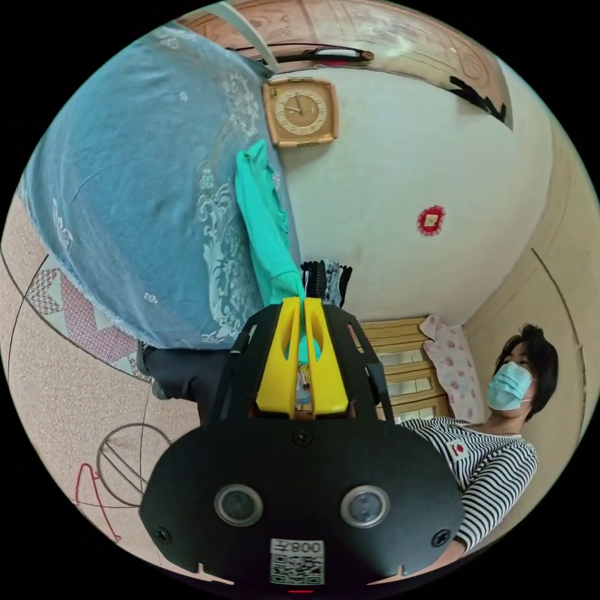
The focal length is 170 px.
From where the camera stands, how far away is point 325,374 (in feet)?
0.239

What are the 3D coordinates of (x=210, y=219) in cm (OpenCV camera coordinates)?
(-19.9, -18.1, 31.9)

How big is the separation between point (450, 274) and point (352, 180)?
178.7 cm

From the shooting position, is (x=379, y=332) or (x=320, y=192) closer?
(x=320, y=192)

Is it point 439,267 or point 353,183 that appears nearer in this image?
point 353,183

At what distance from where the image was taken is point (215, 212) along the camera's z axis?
0.339 metres

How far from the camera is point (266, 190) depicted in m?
0.665

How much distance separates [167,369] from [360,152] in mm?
1602

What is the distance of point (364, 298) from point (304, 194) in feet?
5.047

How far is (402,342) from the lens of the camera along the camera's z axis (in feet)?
7.901

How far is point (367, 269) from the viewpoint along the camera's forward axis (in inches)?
72.08

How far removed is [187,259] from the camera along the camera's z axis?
0.263m

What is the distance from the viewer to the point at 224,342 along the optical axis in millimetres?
416

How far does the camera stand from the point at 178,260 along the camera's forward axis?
9.64 inches

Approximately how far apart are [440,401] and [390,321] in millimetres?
1494

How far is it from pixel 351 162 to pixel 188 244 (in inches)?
49.85

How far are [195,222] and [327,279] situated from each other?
1.318 metres

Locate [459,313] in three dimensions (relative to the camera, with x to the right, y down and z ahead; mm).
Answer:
(2950, 171, 2526)

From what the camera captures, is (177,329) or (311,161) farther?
(311,161)

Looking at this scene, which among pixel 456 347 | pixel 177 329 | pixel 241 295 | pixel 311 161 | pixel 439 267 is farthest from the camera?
pixel 456 347

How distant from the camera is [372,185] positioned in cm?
109.9

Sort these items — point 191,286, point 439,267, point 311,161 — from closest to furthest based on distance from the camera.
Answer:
1. point 191,286
2. point 311,161
3. point 439,267

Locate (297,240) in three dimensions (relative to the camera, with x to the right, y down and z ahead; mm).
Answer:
(-48, -559, 1488)
